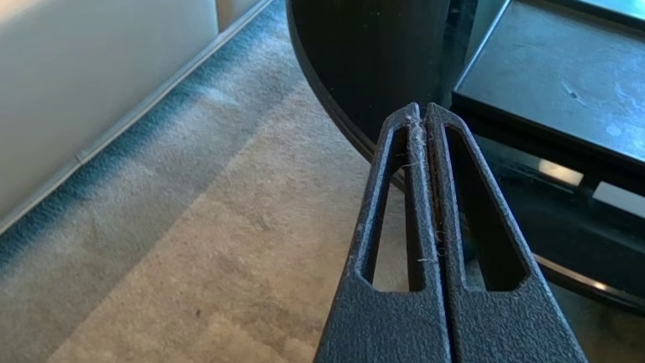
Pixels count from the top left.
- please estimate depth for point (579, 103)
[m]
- approx. 0.534 meters
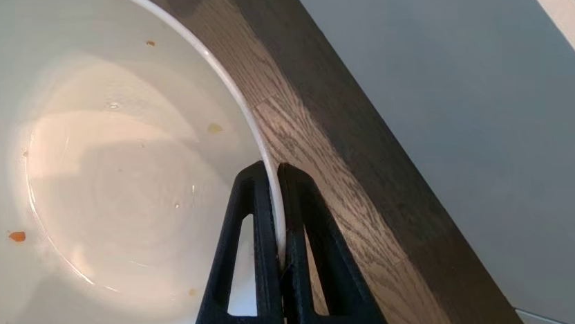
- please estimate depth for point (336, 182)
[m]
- approx. 0.680 meters
